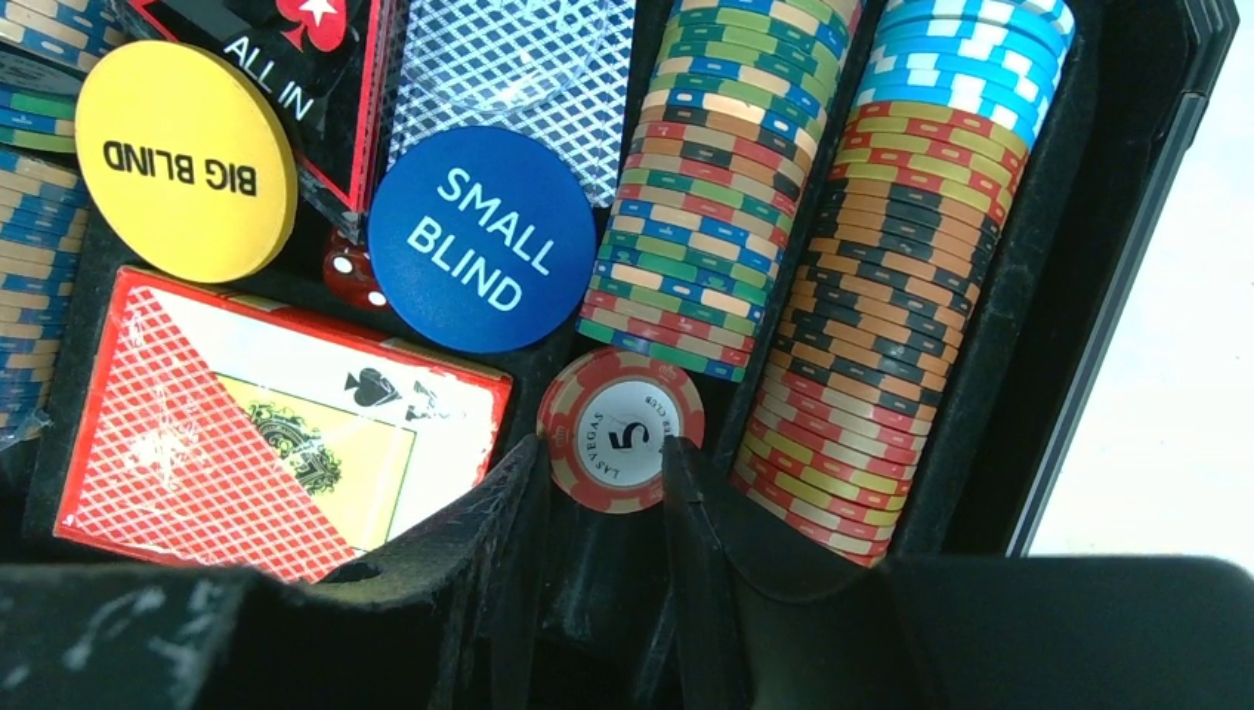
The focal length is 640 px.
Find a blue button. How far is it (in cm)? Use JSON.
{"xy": [481, 232], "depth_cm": 13.8}
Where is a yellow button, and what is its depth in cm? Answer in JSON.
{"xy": [185, 148], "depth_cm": 12.8}
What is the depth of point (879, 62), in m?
0.138
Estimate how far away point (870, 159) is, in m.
0.134
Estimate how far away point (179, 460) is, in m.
0.144
